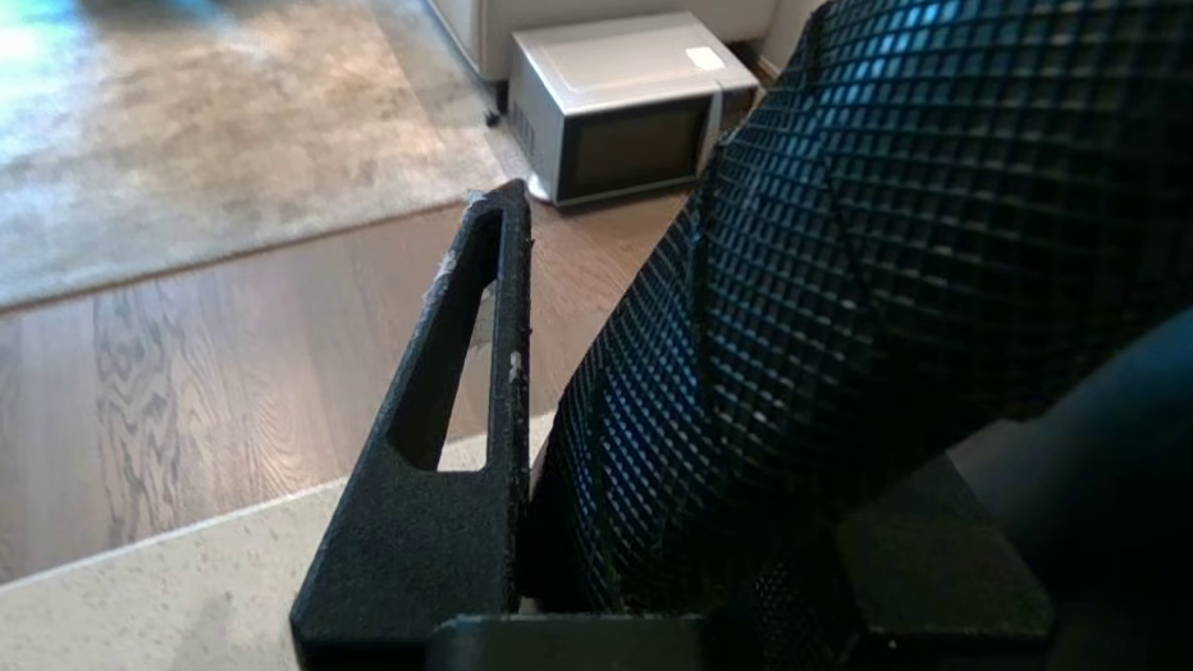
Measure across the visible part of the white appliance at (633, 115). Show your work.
True size ~ 41.1 cm
Edge pixels: (622, 20), (643, 189)
Size in the image = sqrt((643 - 622)**2 + (189 - 20)**2) = 170 px
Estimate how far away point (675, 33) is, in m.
1.96
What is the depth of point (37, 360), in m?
1.62
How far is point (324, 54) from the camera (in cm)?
239.2
